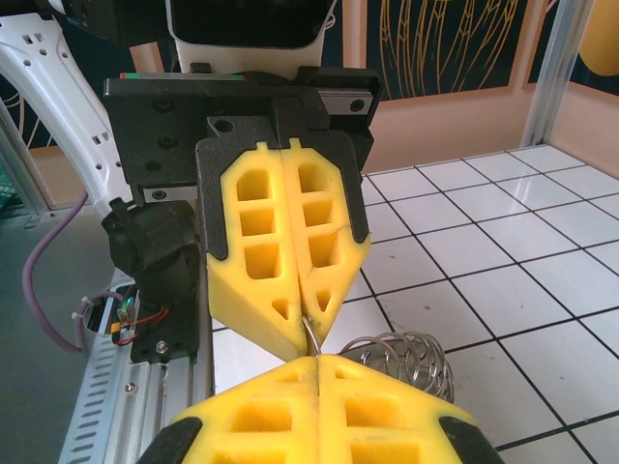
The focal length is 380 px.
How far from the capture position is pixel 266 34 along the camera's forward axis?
0.12 metres

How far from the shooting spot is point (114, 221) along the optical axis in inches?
14.92

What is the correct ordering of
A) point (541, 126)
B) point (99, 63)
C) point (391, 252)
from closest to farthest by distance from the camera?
point (391, 252) < point (99, 63) < point (541, 126)

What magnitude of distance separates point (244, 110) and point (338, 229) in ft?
0.17

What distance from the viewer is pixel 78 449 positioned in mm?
339

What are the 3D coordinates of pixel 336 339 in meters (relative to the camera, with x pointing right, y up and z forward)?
(0.030, -0.114, 0.420)

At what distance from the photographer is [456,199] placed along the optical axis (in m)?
0.64

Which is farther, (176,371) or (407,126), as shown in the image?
(407,126)

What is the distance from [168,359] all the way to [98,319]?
0.13 meters

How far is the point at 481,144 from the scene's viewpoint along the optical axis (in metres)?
0.83

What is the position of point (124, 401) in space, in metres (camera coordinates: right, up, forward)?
(-0.182, -0.163, 0.372)

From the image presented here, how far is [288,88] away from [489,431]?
33.9cm

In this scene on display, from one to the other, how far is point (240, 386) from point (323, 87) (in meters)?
0.12

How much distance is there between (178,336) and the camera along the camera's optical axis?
1.390 feet

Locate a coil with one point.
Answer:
[406,359]

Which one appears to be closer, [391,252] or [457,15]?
[391,252]

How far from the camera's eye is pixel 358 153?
167mm

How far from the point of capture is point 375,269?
510 millimetres
